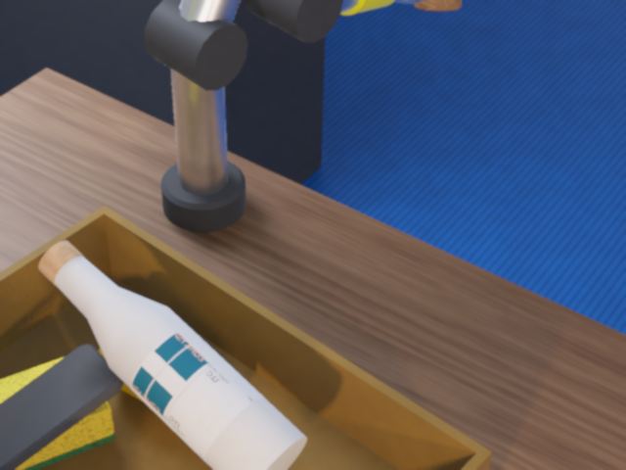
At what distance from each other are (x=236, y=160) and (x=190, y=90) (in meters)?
0.18

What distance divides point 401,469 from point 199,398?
0.19m

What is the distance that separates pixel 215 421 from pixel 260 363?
166 millimetres

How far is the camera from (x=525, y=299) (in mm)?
1066

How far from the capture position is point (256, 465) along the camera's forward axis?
805 millimetres

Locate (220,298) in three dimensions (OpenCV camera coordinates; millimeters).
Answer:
(-74, 51, 969)

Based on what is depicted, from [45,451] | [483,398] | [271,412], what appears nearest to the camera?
[271,412]

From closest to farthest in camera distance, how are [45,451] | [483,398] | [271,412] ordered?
1. [271,412]
2. [45,451]
3. [483,398]

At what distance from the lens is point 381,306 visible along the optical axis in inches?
41.55

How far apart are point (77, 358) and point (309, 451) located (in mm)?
191

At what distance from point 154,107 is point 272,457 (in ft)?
4.78

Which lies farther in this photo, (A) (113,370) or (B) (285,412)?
(B) (285,412)

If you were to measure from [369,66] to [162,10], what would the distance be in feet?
6.16

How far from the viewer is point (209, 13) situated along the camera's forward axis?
99.8 centimetres

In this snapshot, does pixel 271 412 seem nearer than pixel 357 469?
Yes

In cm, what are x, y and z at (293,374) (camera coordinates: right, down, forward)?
(-1.5, 11.0, 95.3)

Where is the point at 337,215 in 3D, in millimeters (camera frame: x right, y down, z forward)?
(24, -18, 1145)

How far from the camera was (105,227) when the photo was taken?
3.401 feet

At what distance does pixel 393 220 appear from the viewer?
2447 millimetres

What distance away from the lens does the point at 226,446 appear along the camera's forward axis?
2.666 feet

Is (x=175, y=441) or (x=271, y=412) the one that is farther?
(x=175, y=441)

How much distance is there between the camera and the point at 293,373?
952 mm

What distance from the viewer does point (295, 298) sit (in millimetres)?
1062
